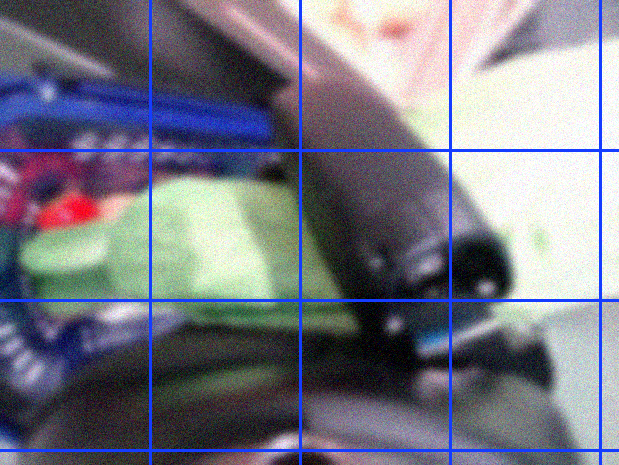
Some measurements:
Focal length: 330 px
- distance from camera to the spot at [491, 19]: 0.266 m
